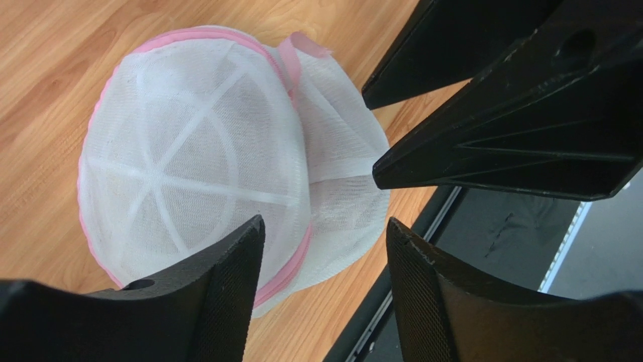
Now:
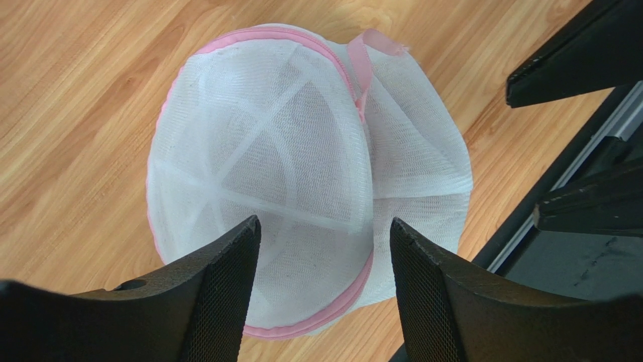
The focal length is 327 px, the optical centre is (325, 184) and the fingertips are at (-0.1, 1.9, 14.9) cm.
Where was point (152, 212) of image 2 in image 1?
[85, 213]
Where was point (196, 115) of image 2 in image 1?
[135, 108]
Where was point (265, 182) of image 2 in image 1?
[207, 165]
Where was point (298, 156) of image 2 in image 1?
[238, 139]
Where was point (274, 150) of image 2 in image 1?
[215, 134]
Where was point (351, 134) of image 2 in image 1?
[286, 118]
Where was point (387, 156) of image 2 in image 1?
[318, 143]
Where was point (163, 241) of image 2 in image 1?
[98, 241]
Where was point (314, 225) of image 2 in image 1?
[256, 201]
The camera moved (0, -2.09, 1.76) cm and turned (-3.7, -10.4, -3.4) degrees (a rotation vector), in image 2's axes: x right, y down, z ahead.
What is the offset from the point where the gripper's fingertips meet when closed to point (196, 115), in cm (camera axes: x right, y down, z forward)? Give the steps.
Match in image 1: (135, 108)
Lens distortion: small
Without the rotation = (135, 108) rotated by (3.7, 10.4, 3.4) degrees = (210, 84)
Disparity in y = 84 - 115 = -31 px
Pixels from centre = 84 - 184 = -100 px
Depth = (focal length · move down - pixels from centre · move ahead) / disparity = (327 · (-2.09) - (-100) · 1.76) / (-31) = (-683.43 - (-176)) / (-31) = -507.43 / (-31) = 16.4 cm
Right of the camera = (x - centre x) · depth / focal length = (196 - 325) · 16.4 / 327 = -6.5 cm
Down from the camera = (y - centre y) · depth / focal length = (115 - 184) · 16.4 / 327 = -3.5 cm
Offset = (right, down, depth) - fingertips = (-6.5, -3.5, 16.4) - (-0.1, 1.9, 14.9) = (-6.4, -5.4, 1.5) cm
Between the fingers? no
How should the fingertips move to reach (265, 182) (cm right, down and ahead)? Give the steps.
Match in image 1: (207, 165)
Lens distortion: small
Without the rotation = (207, 165) rotated by (3.7, 10.4, 3.4) degrees = (272, 140)
Disparity in y = 140 - 182 = -42 px
Pixels from centre = 140 - 184 = -44 px
Depth = (focal length · move down - pixels from centre · move ahead) / disparity = (327 · (-2.09) - (-44) · 1.76) / (-42) = (-683.43 - (-77.44)) / (-42) = -605.99 / (-42) = 14.4 cm
Right of the camera = (x - centre x) · depth / focal length = (265 - 325) · 14.4 / 327 = -2.6 cm
Down from the camera = (y - centre y) · depth / focal length = (182 - 184) · 14.4 / 327 = -0.1 cm
Offset = (right, down, depth) - fingertips = (-2.6, -0.1, 14.4) - (-0.1, 1.9, 14.9) = (-2.5, -2.0, -0.5) cm
Between the fingers? maybe
